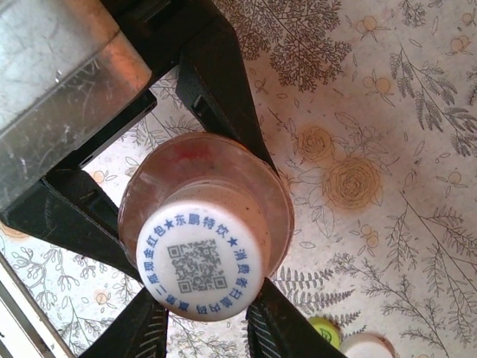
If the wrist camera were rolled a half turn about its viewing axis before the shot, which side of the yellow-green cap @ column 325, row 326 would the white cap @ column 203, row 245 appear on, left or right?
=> right
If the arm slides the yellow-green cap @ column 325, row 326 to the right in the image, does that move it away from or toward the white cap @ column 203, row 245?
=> away from
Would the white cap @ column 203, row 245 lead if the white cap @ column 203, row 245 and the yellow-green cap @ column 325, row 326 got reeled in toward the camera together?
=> yes
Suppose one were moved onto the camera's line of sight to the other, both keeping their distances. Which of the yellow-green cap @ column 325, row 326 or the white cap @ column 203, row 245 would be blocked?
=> the yellow-green cap
